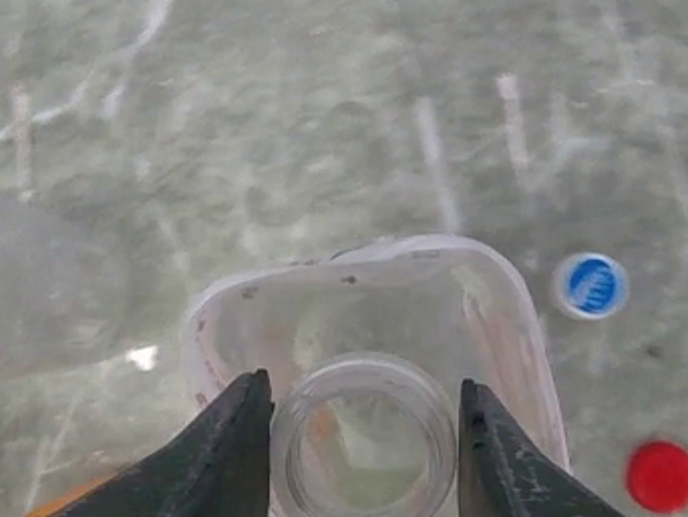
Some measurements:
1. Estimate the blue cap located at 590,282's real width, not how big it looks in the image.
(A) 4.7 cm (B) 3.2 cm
(B) 3.2 cm
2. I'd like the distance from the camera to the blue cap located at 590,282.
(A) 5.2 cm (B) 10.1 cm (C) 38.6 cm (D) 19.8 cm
(C) 38.6 cm
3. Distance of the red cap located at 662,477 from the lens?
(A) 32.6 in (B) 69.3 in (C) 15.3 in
(C) 15.3 in
